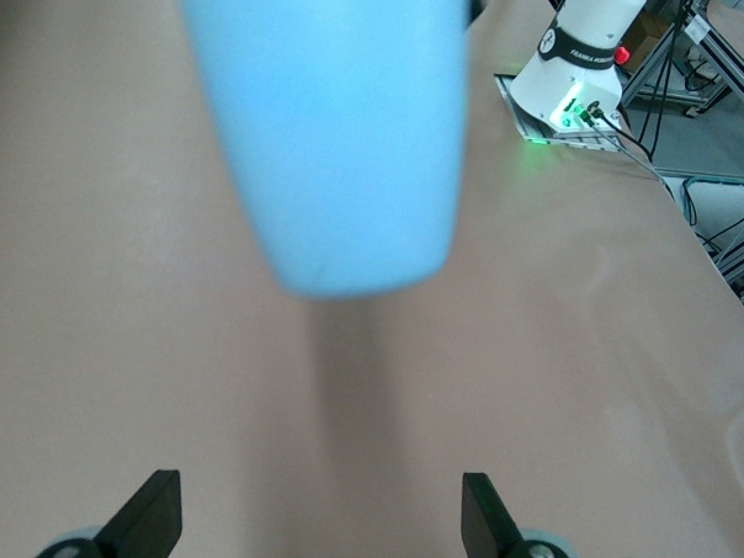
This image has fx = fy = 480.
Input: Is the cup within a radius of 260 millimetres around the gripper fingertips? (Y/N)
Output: Y
